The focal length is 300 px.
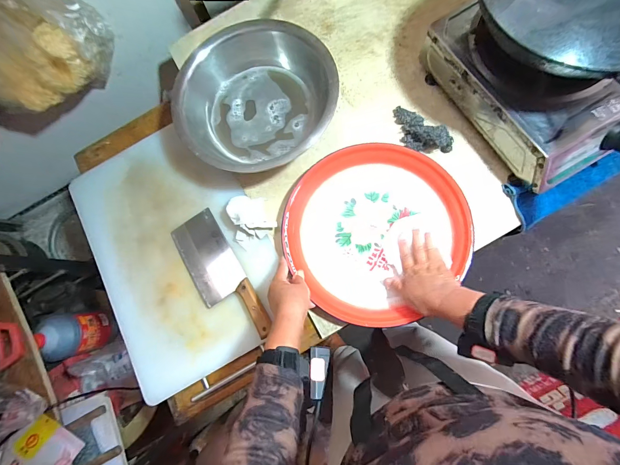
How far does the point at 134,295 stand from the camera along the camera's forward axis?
622 millimetres

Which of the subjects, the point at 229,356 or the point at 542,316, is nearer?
the point at 542,316

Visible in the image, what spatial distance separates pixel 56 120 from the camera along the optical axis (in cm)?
91.4

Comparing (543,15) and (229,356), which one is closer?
(543,15)

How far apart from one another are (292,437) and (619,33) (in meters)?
0.669

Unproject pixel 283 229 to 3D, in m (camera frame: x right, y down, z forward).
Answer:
(-0.052, -0.006, 0.580)

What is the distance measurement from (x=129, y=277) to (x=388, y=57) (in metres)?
0.746

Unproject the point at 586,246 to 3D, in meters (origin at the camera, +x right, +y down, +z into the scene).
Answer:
(1.163, 0.059, 1.255)

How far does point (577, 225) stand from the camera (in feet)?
4.142

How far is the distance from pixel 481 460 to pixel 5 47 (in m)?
1.001

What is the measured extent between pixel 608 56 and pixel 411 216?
1.116 feet

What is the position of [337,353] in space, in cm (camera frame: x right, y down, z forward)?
(10.9, 48.1, 118.7)

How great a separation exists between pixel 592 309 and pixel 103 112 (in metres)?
1.944

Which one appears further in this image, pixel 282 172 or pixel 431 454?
pixel 282 172

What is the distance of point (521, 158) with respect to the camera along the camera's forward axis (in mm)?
527

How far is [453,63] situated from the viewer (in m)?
0.554

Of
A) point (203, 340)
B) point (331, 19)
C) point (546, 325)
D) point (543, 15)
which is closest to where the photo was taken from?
point (546, 325)

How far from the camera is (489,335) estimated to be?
0.379m

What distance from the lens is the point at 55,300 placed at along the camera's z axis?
3.292 ft

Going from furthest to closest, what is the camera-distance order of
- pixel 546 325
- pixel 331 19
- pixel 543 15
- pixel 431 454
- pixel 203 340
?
pixel 331 19
pixel 203 340
pixel 543 15
pixel 546 325
pixel 431 454

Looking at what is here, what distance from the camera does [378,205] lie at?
0.596 meters

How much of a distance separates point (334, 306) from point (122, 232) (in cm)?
48.9

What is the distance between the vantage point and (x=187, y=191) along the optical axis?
66.4 centimetres
